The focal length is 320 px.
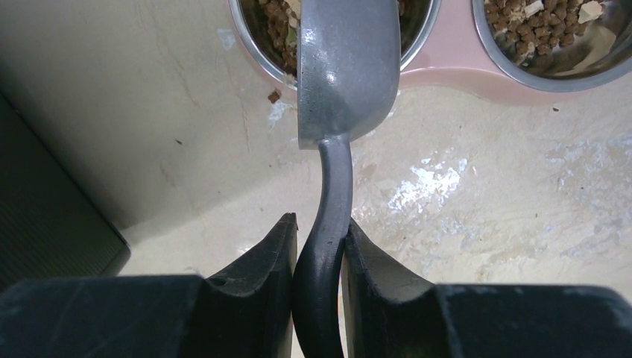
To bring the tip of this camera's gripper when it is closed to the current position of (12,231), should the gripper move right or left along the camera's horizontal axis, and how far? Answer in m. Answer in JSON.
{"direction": "left", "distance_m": 0.175}

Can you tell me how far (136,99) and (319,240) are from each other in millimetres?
250

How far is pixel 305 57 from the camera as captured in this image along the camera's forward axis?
0.10 meters

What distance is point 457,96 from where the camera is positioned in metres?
0.27

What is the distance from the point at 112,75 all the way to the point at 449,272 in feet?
1.19

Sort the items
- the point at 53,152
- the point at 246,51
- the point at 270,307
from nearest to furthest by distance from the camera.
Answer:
the point at 270,307
the point at 246,51
the point at 53,152

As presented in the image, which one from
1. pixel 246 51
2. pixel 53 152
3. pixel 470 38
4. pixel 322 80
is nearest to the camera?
pixel 322 80

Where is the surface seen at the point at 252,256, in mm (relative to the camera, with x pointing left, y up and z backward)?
(21, -22, -96)

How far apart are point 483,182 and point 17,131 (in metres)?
0.38

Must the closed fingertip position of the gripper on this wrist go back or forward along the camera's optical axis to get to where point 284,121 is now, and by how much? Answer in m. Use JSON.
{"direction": "forward", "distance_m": 0.133}

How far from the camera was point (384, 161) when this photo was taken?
0.29m

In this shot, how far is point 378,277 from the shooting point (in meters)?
0.08

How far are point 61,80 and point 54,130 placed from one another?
4.8 cm

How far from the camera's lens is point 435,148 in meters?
0.28

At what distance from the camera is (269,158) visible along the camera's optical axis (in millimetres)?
294

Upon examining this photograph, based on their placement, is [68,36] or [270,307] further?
[68,36]

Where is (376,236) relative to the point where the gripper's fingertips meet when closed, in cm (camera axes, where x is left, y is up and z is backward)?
(-5.5, -2.6, -16.6)

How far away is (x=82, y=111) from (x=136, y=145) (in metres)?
0.05

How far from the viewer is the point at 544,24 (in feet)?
0.74

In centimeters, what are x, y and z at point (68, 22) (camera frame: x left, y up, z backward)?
(20.8, 13.2, -26.3)

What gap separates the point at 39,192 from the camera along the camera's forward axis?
0.744 feet

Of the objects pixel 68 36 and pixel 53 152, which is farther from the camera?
pixel 53 152

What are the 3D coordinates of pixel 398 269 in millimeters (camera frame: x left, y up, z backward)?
(-21, -23, -88)

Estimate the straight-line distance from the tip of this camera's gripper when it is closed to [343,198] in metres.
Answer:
0.04

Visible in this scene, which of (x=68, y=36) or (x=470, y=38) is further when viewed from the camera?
(x=68, y=36)

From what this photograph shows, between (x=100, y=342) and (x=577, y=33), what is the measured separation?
0.32 m

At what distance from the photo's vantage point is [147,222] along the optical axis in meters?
0.32
